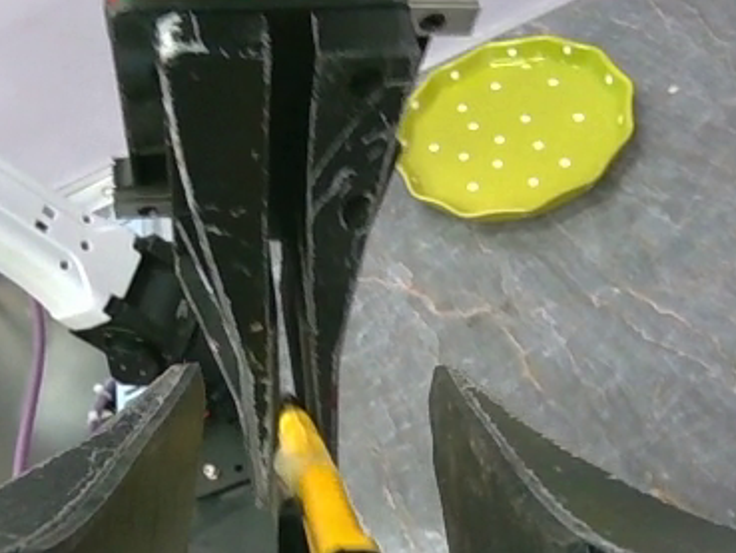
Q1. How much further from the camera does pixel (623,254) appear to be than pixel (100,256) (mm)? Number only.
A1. 83

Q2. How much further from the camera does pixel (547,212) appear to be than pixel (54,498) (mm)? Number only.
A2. 516

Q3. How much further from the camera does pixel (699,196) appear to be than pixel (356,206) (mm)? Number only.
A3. 387

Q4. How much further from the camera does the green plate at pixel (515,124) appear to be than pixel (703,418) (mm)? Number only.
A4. 173

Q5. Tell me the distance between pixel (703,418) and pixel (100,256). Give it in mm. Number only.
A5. 383

